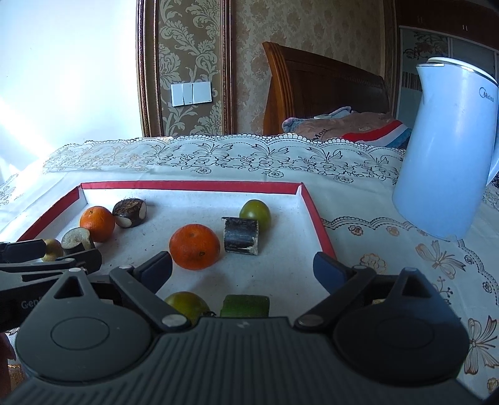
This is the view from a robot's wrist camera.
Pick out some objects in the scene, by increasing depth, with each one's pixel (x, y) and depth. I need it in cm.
green tomato: [188, 304]; 13.4 cm
green cucumber piece: [234, 306]; 13.4 cm
eggplant slice: [77, 240]; 18.0 cm
eggplant slice: [240, 235]; 19.8 cm
white tray with red rim: [282, 271]; 19.9 cm
green tomato: [256, 209]; 23.0 cm
white light switch: [177, 96]; 81.1 cm
white light switch: [187, 91]; 82.5 cm
white light switch: [201, 90]; 86.0 cm
brown blanket: [317, 129]; 97.5 cm
wooden bed headboard: [304, 84]; 111.7 cm

